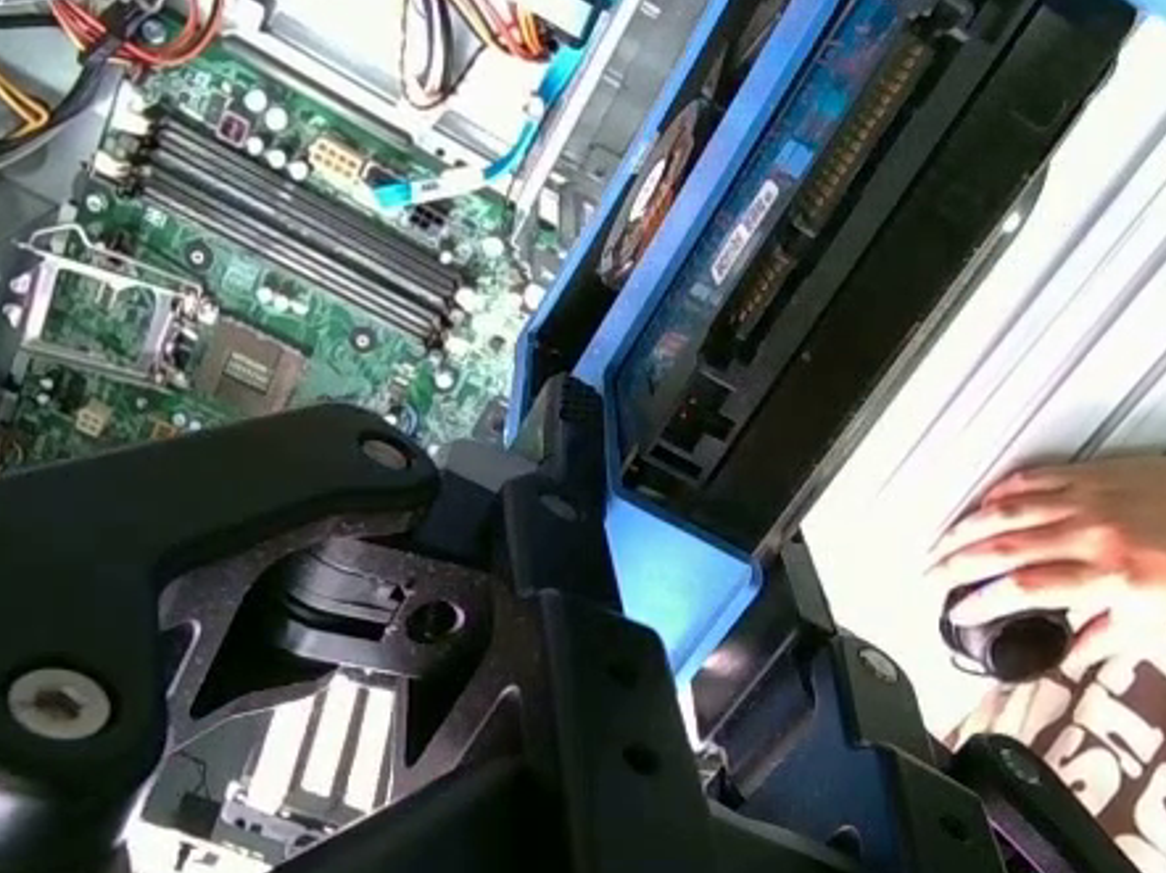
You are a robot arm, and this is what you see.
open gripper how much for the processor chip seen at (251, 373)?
~0.040 m.
